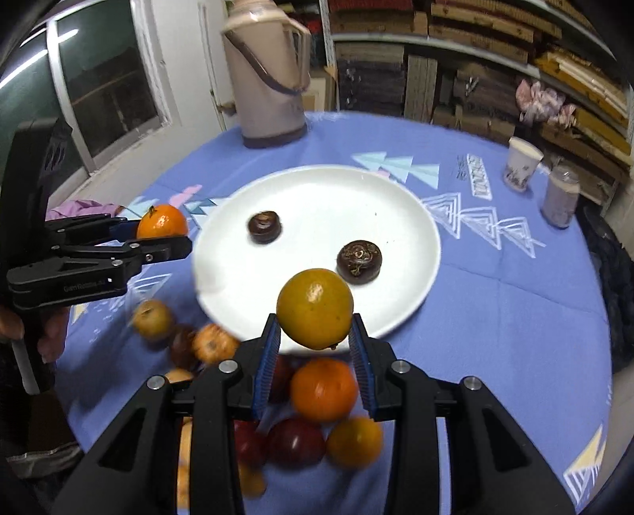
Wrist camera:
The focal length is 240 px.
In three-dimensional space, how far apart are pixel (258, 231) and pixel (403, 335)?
7.2 inches
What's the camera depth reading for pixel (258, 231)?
10.4 inches
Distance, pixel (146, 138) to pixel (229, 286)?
53.9 inches
